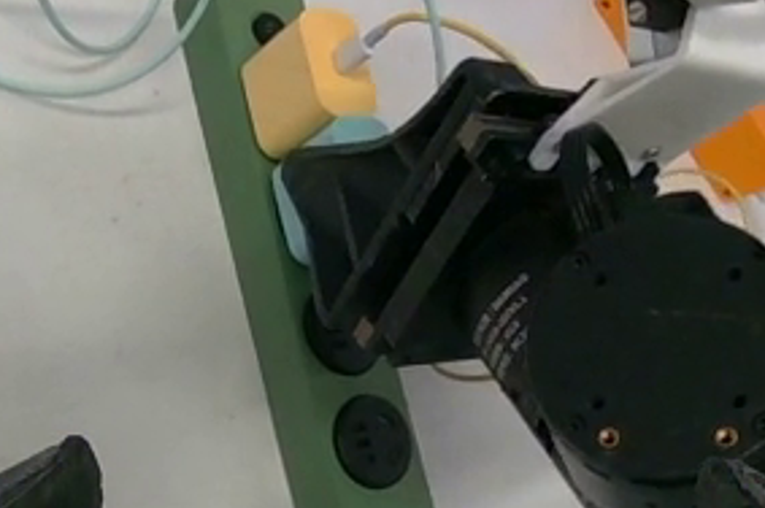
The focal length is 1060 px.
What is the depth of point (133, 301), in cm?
38.5
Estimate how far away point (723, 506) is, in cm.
13.5
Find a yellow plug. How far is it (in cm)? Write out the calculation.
Pixel: (298, 87)
Edges: (278, 29), (327, 123)
Size in the image = √((327 − 278)² + (123 − 29)²) = 106 px
Real size ≈ 4.0 cm
Distance = focal length × real size ÷ size in the image = 1060 × 4.0 ÷ 106 = 40.0 cm
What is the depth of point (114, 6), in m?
0.410
